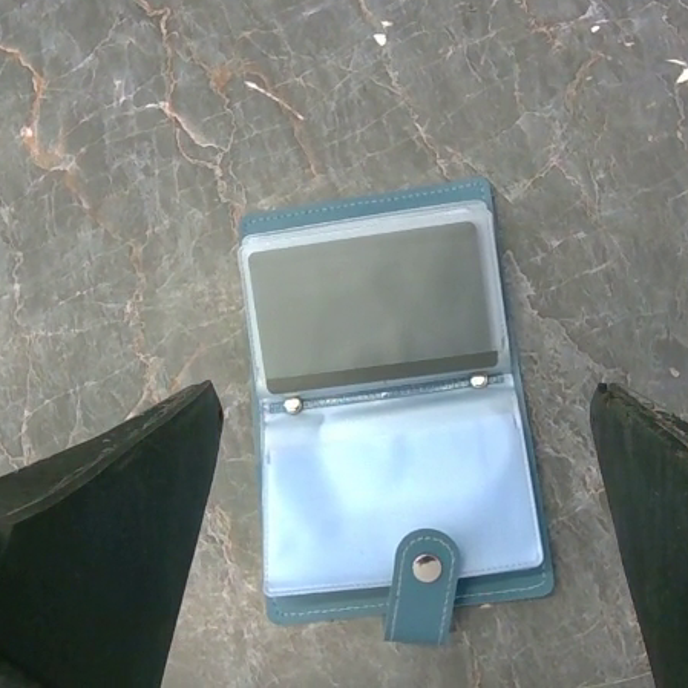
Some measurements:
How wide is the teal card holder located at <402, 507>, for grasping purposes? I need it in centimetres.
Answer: 10.1 centimetres.
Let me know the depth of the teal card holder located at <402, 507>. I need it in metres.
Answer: 0.230 metres.
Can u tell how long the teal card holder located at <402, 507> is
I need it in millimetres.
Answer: 165 millimetres.
